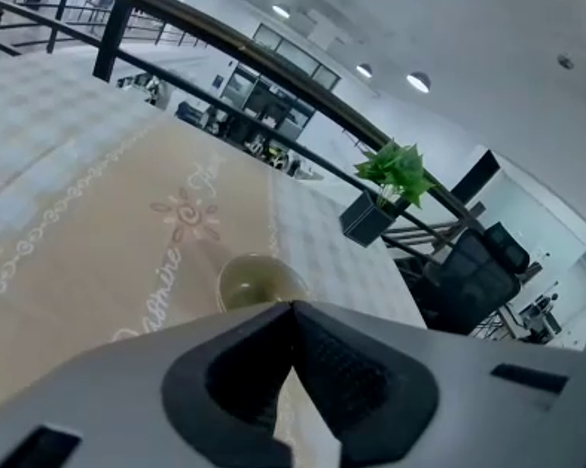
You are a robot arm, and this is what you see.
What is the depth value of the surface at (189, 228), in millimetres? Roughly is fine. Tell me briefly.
The depth is 310 mm.

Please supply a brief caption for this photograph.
Gripper above a bowl on a cloth-covered table

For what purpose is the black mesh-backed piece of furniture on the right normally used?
Sitting at a desk

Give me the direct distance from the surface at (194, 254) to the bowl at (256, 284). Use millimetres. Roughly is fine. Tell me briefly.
92 mm or so.

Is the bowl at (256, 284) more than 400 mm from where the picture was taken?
no

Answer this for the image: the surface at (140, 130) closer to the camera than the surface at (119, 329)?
no

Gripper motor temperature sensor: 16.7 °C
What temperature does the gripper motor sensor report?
The gripper motor sensor reports a temperature of 16.7 °C.

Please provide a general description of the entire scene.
A gripper with dark fingers is positioned over a table covered with a patterned cloth, on which a bowl rests. A green plant in a dark square pot stands near a dark railing. Beyond it is a bright indoor workspace with ceiling lights, a black mesh chair and various pieces of equipment.

